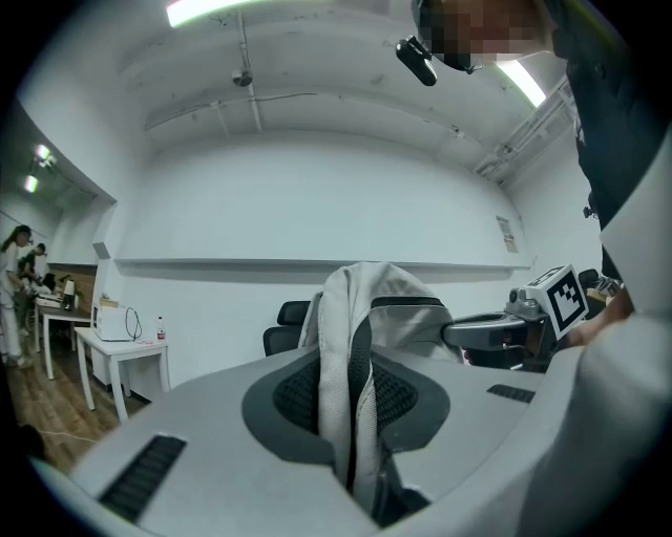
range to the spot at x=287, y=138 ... 139.4 cm
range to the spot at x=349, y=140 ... 149.5 cm
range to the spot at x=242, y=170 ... 123.3 cm
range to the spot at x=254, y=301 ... 109.3 cm
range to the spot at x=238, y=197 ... 115.6 cm
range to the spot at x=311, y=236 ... 113.2 cm
